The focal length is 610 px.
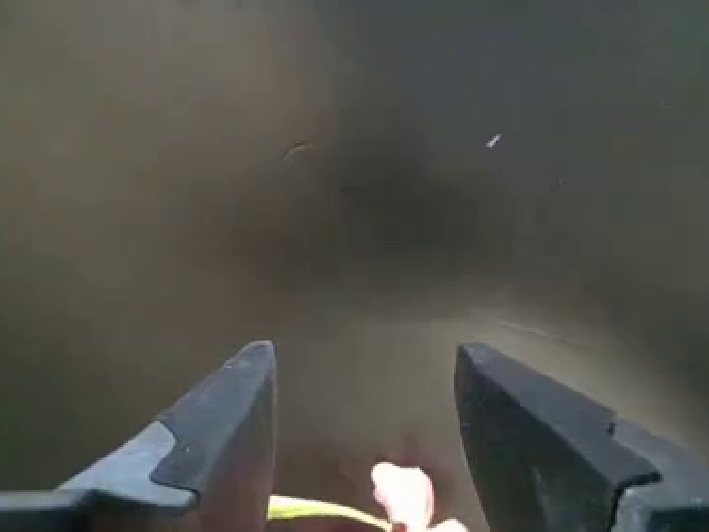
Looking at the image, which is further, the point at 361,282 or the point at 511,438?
the point at 361,282

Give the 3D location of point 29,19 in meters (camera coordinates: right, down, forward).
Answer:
(-0.096, -0.072, 0.173)

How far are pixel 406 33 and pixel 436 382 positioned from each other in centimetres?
10.5

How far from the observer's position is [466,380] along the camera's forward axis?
0.100 m

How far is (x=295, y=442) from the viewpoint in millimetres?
197

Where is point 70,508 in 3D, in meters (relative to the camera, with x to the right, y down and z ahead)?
(-0.016, 0.014, 0.034)

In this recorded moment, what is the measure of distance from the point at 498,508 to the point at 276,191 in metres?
0.119

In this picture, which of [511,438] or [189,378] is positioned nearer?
[511,438]

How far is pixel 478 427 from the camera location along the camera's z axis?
0.313 ft

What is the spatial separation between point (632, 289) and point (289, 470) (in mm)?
121

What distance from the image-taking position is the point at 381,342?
0.191 metres

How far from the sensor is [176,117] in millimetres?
179

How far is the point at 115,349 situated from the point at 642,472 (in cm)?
16.5

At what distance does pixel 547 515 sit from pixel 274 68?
0.464 feet

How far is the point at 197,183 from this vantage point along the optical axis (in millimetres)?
182

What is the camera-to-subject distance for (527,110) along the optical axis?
0.179 m

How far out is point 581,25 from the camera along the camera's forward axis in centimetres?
17.5

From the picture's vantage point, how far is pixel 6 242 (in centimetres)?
18.5

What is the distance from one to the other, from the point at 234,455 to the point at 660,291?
0.161 meters

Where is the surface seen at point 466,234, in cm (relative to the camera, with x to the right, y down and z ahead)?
(3.3, -0.9, 18.5)
